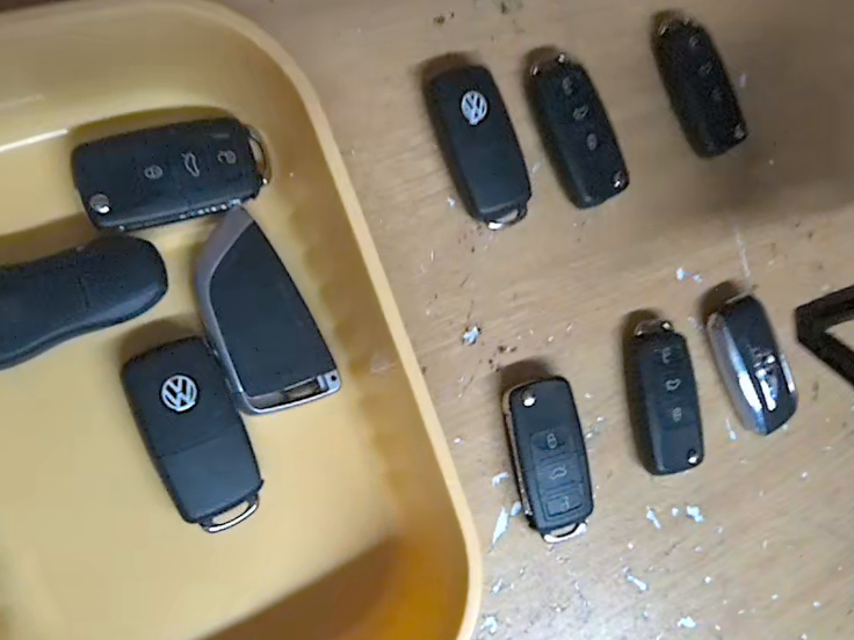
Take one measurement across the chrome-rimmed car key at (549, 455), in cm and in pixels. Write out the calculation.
Physical size ≈ 7.1 cm
Opposite edges: (535, 380), (565, 539)
Apparent size = √((565 − 535)² + (539 − 380)²) = 162 px
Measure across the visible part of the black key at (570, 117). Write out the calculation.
Physical size ≈ 7.0 cm
Opposite edges: (547, 58), (604, 201)
Apparent size = √((604 − 547)² + (201 − 58)²) = 154 px
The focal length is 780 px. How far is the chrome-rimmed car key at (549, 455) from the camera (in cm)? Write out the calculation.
Distance = focal length × physical size ÷ apparent size = 780 × 7.1 ÷ 162 = 34.2 cm
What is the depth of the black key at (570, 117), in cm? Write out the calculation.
Distance = focal length × physical size ÷ apparent size = 780 × 7.0 ÷ 154 = 35.5 cm
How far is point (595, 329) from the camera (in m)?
0.390
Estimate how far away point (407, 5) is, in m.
0.364
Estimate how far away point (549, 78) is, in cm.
37.4
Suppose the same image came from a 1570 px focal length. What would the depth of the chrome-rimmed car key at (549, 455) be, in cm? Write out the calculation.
Distance = focal length × physical size ÷ apparent size = 1570 × 7.1 ÷ 162 = 68.8 cm
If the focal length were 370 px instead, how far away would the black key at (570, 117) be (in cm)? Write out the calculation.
Distance = focal length × physical size ÷ apparent size = 370 × 7.0 ÷ 154 = 16.8 cm
